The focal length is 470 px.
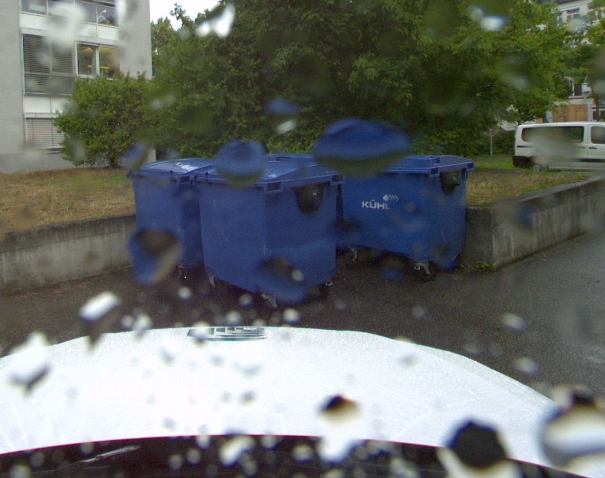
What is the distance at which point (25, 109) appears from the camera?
15489 millimetres

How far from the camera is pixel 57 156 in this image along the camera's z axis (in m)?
16.7

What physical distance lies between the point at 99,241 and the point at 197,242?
1296 mm

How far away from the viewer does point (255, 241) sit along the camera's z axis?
423 cm

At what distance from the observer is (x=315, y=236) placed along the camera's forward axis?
452 centimetres

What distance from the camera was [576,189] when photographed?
7.84 meters

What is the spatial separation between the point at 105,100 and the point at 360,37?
320 inches

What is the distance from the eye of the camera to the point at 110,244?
5541mm

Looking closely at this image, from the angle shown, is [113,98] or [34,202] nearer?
[34,202]

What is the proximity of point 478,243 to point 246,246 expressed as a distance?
112 inches

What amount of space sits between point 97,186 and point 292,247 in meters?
6.89

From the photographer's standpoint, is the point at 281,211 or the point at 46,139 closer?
the point at 281,211

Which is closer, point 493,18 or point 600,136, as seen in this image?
point 493,18

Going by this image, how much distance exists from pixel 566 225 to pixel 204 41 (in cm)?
726

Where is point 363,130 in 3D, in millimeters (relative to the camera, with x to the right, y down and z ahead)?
(1228, -2215, 9971)

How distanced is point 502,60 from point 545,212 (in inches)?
163

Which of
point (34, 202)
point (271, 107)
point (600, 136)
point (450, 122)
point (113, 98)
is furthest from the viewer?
point (600, 136)

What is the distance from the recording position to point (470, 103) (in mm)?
10013

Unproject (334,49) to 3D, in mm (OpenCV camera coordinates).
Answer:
(671, -3920, 9761)

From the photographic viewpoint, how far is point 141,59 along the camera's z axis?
1919 cm

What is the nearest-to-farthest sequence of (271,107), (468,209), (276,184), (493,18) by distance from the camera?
(276,184), (468,209), (493,18), (271,107)

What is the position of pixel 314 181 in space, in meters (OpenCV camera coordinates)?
(0.09, -0.51, 4.31)

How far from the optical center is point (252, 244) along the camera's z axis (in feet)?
13.9
